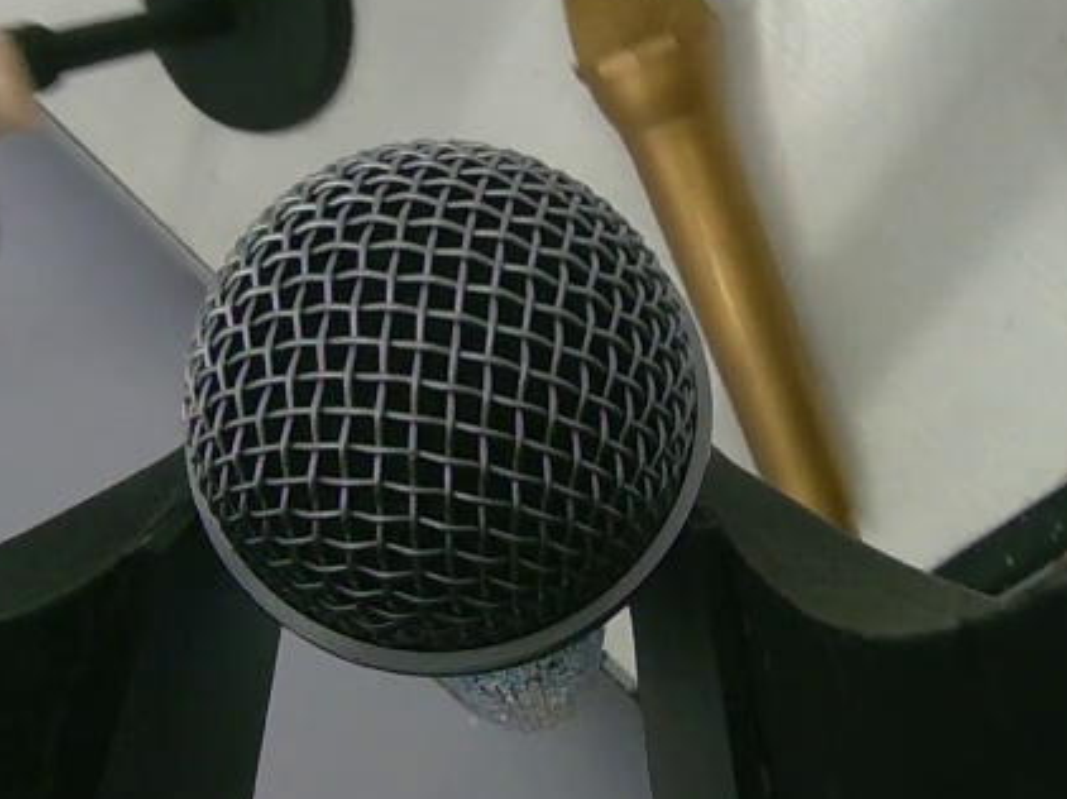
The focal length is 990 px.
Along the camera's left-right direction, which way would the glittery silver microphone seen at [451, 405] have to move to get closer to the gold microphone seen at [640, 24]: right or left? Answer: Right
Is the glittery silver microphone seen at [451, 405]'s center x pixel coordinate greater than the gold microphone seen at [640, 24]'s? Answer: No
